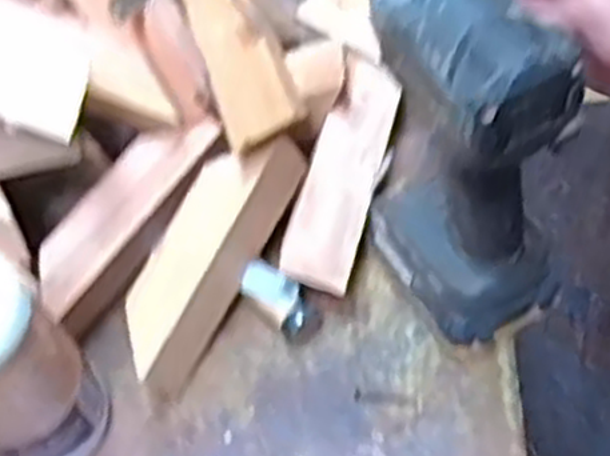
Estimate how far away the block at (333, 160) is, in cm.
60.5
